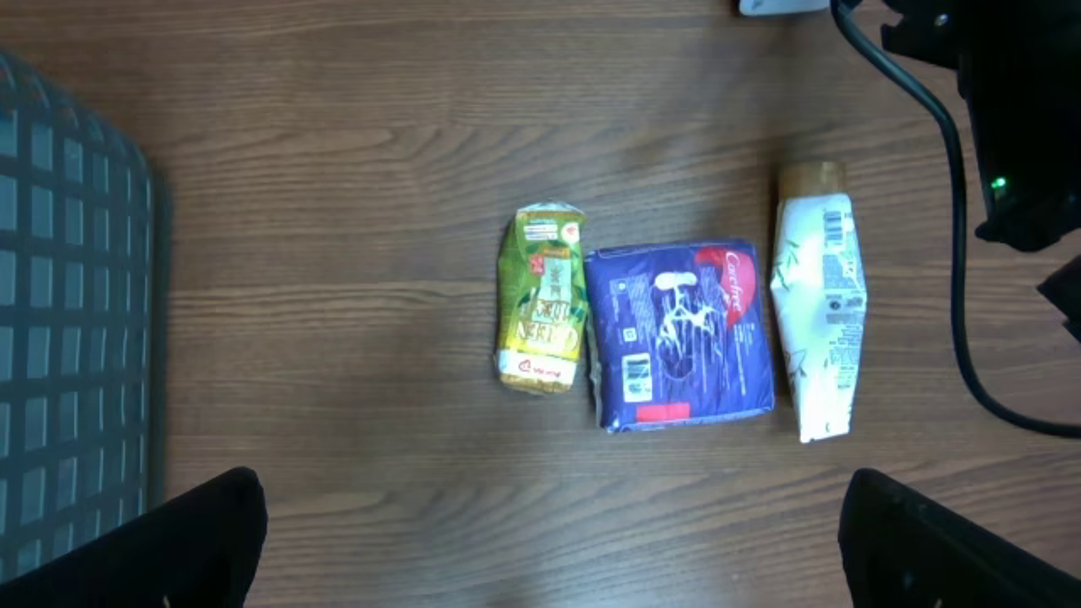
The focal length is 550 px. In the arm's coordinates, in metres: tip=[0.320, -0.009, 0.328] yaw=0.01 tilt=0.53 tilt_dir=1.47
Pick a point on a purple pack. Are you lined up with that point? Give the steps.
Purple pack: at (681, 372)
Spot straight below the gripper: (513, 382)
Gap right in the picture ≈ 0.115 m
Gap up in the picture ≈ 0.010 m
Picture right, in the arm's axes = (cos(yaw), sin(yaw)) = (cos(0.01), sin(0.01)) = (1.000, 0.010)
Picture up, in the arm's axes = (-sin(yaw), cos(yaw)) = (-0.010, 1.000)
Move = gap right × picture right + gap up × picture up = 0.115 × (1.000, 0.010) + 0.010 × (-0.010, 1.000) = (0.115, 0.011) m
Goal = tip + move = (0.320, -0.009) + (0.115, 0.011) = (0.435, 0.002) m
Length of the move = √(0.115² + 0.011²) = 0.116 m
Lined up (within 0.02 m)? 0.116 ≥ 0.02, so no
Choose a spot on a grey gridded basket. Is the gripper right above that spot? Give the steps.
Grey gridded basket: at (85, 205)
Spot straight below the gripper: (513, 382)
Gap right in the picture ≈ -0.261 m
Gap up in the picture ≈ 0.109 m
Picture right, in the arm's axes = (cos(yaw), sin(yaw)) = (cos(0.01), sin(0.01)) = (1.000, 0.010)
Picture up, in the arm's axes = (-sin(yaw), cos(yaw)) = (-0.010, 1.000)
Move = gap right × picture right + gap up × picture up = -0.261 × (1.000, 0.010) + 0.109 × (-0.010, 1.000) = (-0.262, 0.106) m
Goal = tip + move = (0.320, -0.009) + (-0.262, 0.106) = (0.058, 0.097) m
Length of the move = √((-0.262)² + 0.106²) = 0.283 m
Lined up (within 0.02 m)? 0.283 ≥ 0.02, so no
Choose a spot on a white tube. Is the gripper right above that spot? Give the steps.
White tube: at (816, 281)
Spot straight below the gripper: (513, 382)
Gap right in the picture ≈ 0.228 m
Gap up in the picture ≈ 0.078 m
Picture right, in the arm's axes = (cos(yaw), sin(yaw)) = (cos(0.01), sin(0.01)) = (1.000, 0.010)
Picture up, in the arm's axes = (-sin(yaw), cos(yaw)) = (-0.010, 1.000)
Move = gap right × picture right + gap up × picture up = 0.228 × (1.000, 0.010) + 0.078 × (-0.010, 1.000) = (0.227, 0.080) m
Goal = tip + move = (0.320, -0.009) + (0.227, 0.080) = (0.547, 0.071) m
Length of the move = √(0.227² + 0.080²) = 0.241 m
Lined up (within 0.02 m)? 0.241 ≥ 0.02, so no
